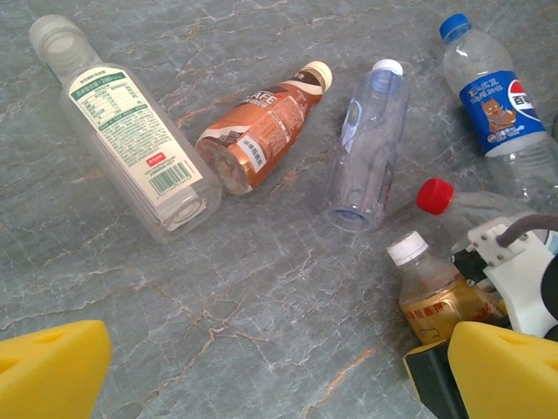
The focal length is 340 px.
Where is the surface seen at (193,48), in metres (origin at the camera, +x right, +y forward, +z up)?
(-0.084, 0.350, 0.166)

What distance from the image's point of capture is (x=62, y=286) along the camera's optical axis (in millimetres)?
254

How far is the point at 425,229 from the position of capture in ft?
1.113

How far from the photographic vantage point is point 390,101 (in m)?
0.316

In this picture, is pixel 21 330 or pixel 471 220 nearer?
pixel 21 330

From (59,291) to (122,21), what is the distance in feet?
0.874

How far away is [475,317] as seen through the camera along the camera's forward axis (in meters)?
0.252

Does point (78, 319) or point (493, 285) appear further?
point (78, 319)

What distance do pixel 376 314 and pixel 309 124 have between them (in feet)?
0.636

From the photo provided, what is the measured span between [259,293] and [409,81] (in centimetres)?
30.3

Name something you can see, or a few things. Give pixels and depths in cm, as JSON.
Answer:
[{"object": "red-capped bottle", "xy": [435, 196], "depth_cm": 29.5}, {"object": "white-capped amber bottle", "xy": [435, 296], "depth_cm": 26.4}]

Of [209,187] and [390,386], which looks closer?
[209,187]

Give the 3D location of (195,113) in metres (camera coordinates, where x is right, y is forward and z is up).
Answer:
(-0.075, 0.326, 0.092)

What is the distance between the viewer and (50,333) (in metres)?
0.082

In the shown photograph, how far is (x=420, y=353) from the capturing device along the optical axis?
24.1 centimetres

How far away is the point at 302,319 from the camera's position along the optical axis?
0.934 feet

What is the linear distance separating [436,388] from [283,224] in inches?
6.63

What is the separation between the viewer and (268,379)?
26.4 cm
